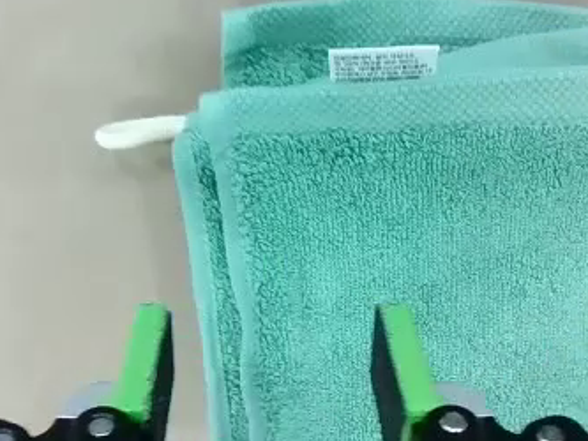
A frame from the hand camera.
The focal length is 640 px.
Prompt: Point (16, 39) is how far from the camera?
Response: 224 mm

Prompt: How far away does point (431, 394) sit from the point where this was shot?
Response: 110 mm

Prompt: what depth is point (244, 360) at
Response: 223 mm

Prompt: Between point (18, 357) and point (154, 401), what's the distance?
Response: 172 mm

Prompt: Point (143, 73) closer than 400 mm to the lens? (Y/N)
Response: Y

